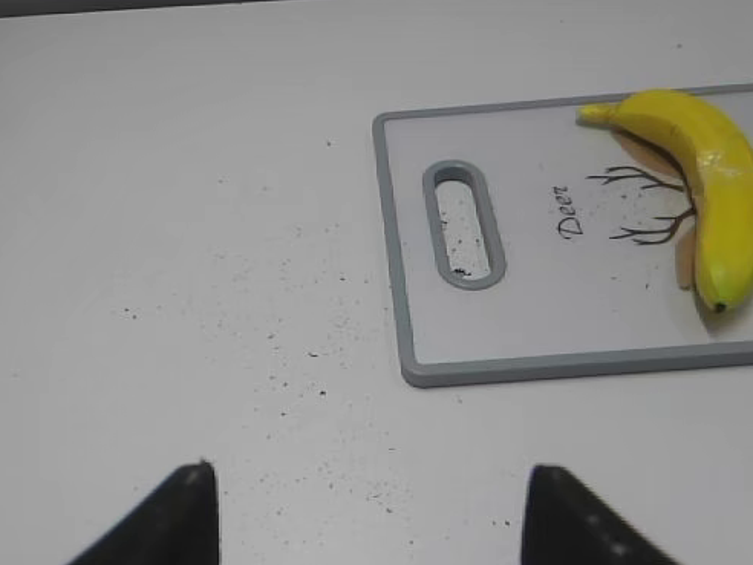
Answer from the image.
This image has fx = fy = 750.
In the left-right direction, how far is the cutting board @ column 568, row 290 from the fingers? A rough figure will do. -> 11 centimetres to the right
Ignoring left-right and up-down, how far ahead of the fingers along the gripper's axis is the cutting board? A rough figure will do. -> 30 centimetres
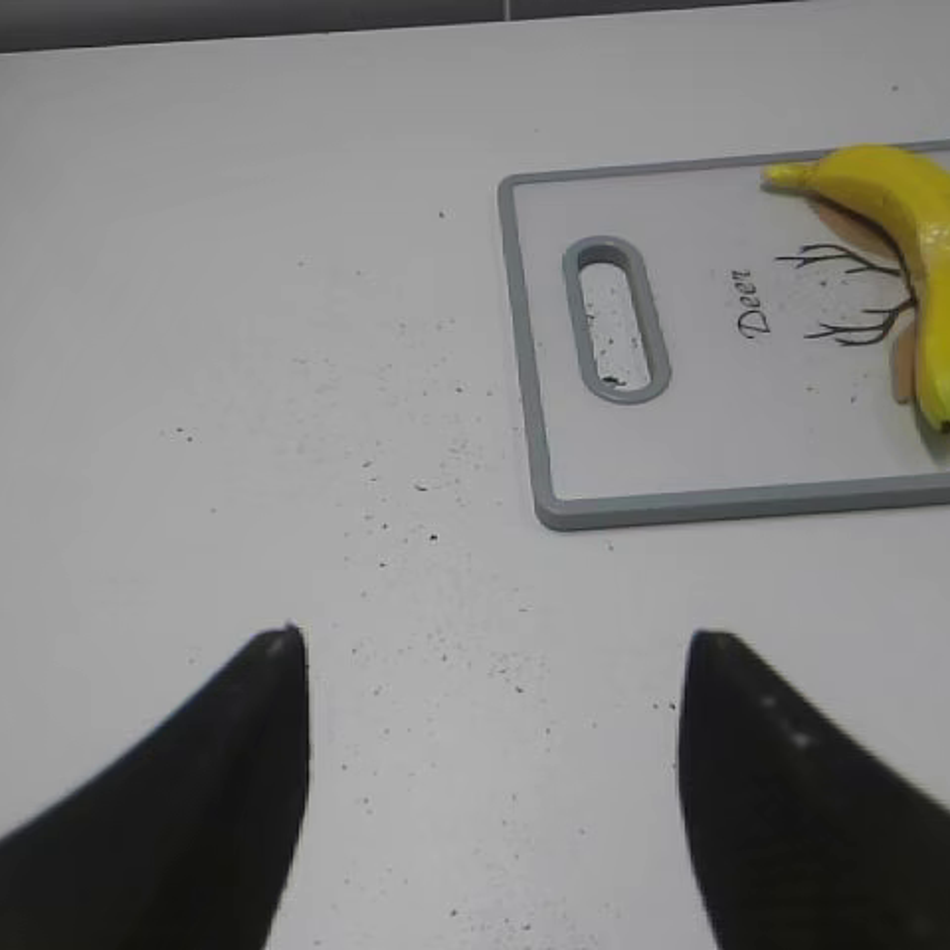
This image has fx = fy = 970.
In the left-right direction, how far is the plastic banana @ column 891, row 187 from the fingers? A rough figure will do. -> 19 centimetres to the right
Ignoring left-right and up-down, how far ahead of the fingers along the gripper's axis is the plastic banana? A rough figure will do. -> 38 centimetres
